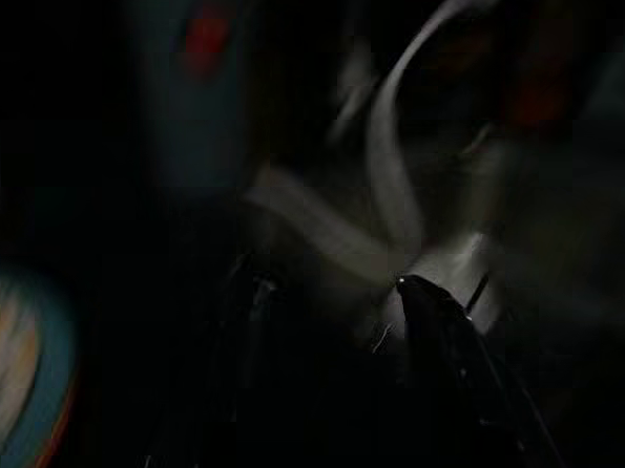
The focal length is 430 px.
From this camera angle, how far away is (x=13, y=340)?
0.23m

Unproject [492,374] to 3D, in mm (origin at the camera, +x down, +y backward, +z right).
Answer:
(25, -76, 32)

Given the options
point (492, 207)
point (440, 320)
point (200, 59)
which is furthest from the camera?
point (492, 207)

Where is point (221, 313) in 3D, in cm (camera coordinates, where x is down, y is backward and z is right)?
(1.6, -8.4, -1.8)

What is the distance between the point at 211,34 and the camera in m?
0.42

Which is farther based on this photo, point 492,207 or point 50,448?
point 492,207

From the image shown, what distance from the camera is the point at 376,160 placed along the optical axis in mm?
490

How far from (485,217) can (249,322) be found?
68.0 cm

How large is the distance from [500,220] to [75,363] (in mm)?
631

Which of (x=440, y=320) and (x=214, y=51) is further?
(x=214, y=51)

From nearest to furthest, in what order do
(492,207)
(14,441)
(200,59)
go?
(14,441)
(200,59)
(492,207)

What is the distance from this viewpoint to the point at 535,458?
64 millimetres

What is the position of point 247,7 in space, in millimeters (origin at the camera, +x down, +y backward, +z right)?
(-230, -432, -66)

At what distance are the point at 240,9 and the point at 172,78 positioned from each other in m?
0.10

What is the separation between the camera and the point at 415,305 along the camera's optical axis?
98mm

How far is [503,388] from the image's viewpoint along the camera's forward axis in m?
0.07

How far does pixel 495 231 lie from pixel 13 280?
641mm

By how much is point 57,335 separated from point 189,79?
29.2cm

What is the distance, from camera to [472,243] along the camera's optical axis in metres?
0.69

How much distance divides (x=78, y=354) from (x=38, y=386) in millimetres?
31

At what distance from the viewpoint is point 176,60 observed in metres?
0.42

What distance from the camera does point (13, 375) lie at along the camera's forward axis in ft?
0.68

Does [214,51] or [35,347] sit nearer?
[35,347]
